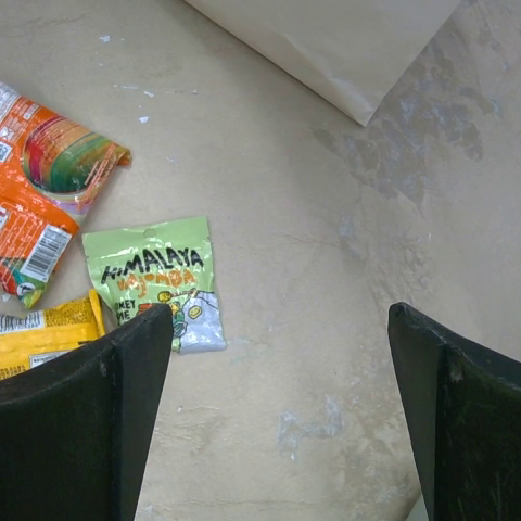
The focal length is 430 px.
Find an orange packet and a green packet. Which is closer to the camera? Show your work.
Orange packet: at (18, 174), depth ≈ 27.2 cm
Green packet: at (143, 266), depth ≈ 31.0 cm
Comparison: 27.2 < 31.0
Answer: orange packet
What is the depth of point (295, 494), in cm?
32.7
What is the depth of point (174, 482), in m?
0.31
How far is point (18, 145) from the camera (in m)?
0.27
